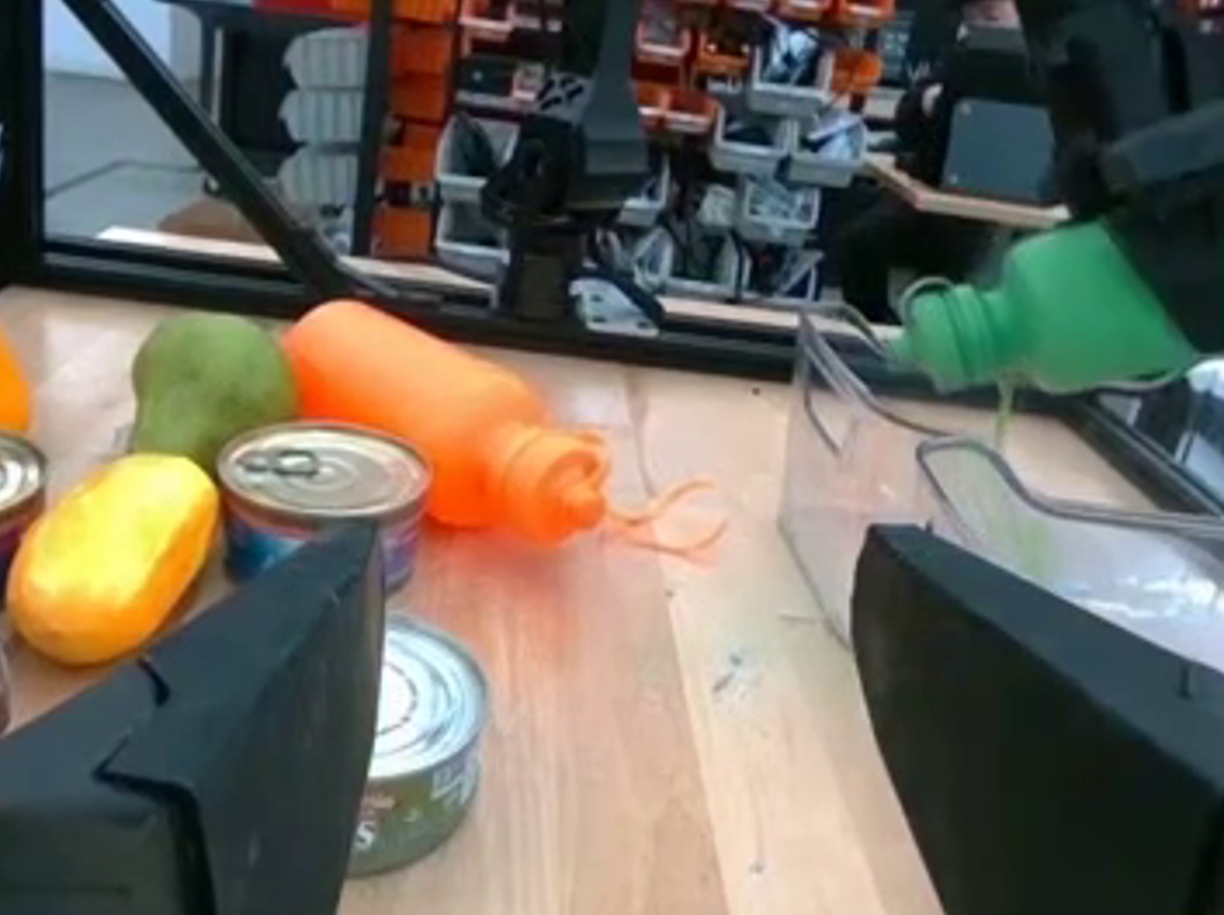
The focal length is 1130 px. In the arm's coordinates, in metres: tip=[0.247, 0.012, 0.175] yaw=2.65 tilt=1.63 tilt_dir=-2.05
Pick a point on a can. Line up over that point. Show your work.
Can: at (310, 476)
Going straight down, the gripper lands: below the picture
Gap right in the picture ≈ -0.073 m
Gap up in the picture ≈ 0.312 m
Picture right, in the arm's axes = (cos(yaw), sin(yaw)) = (cos(2.65), sin(2.65)) = (-0.882, 0.472)
Picture up, in the arm's axes = (-sin(yaw), cos(yaw)) = (-0.472, -0.882)
Move = gap right × picture right + gap up × picture up = -0.073 × (-0.882, 0.472) + 0.312 × (-0.472, -0.882) = (-0.083, -0.310) m
New position = tip + move = (0.247, 0.012) + (-0.083, -0.310) = (0.164, -0.298) m
Length of the move = √((-0.083)² + (-0.310)²) = 0.321 m
Lined up already (within 0.02 m)? 0.321 ≥ 0.02, so no
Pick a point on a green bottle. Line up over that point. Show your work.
Green bottle: at (1066, 330)
Going straight down, the gripper lands: below the picture
Gap right in the picture ≈ 0.206 m
Gap up in the picture ≈ 0.311 m
Picture right, in the arm's axes = (cos(yaw), sin(yaw)) = (cos(2.65), sin(2.65)) = (-0.882, 0.472)
Picture up, in the arm's axes = (-sin(yaw), cos(yaw)) = (-0.472, -0.882)
Move = gap right × picture right + gap up × picture up = 0.206 × (-0.882, 0.472) + 0.311 × (-0.472, -0.882) = (-0.328, -0.177) m
New position = tip + move = (0.247, 0.012) + (-0.328, -0.177) = (-0.081, -0.165) m
Length of the move = √((-0.328)² + (-0.177)²) = 0.373 m
Lined up already (within 0.02 m)? 0.373 ≥ 0.02, so no
